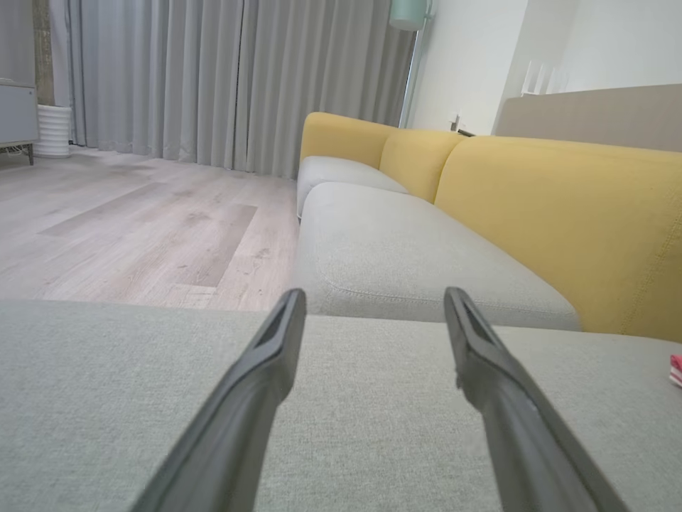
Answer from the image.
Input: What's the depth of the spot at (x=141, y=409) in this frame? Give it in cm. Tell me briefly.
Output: The distance between the lens and the spot at (x=141, y=409) is 23.6 centimeters.
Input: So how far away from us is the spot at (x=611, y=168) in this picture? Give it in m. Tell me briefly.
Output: Measured from the camera, the spot at (x=611, y=168) is 0.727 meters away.
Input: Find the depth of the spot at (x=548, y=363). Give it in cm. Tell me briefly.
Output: From where the picture was taken, the spot at (x=548, y=363) is about 35.8 centimeters away.
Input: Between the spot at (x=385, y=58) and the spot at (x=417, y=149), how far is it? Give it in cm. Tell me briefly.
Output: The distance of the spot at (x=417, y=149) from the spot at (x=385, y=58) is about 190.0 centimeters.
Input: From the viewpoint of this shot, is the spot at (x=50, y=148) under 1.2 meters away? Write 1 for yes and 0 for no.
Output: 0
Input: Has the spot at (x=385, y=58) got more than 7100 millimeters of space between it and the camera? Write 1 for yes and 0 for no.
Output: 0
